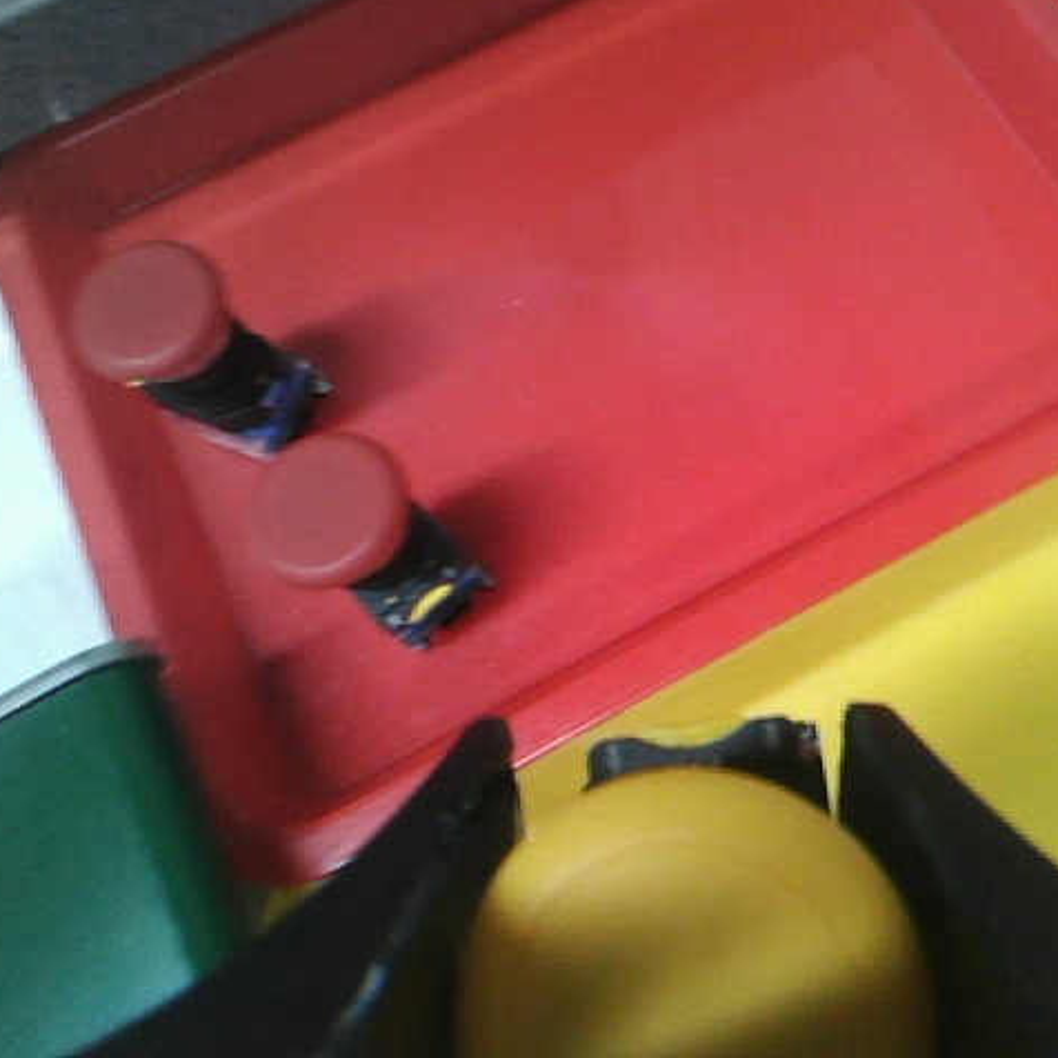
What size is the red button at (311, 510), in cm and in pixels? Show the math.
Real size ≈ 3.6 cm
Edges: (254, 510), (410, 510)
Size in pixels = 410 − 254 = 156 px
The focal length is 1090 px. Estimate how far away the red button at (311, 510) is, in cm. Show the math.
Depth = focal length × real size ÷ size in pixels = 1090 × 3.6 ÷ 156 = 25.2 cm
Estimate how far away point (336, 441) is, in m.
0.260
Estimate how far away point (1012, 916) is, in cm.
7.4
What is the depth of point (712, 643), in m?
0.281
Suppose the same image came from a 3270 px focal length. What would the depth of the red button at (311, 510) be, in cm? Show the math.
Depth = focal length × real size ÷ size in pixels = 3270 × 3.6 ÷ 156 = 75.5 cm
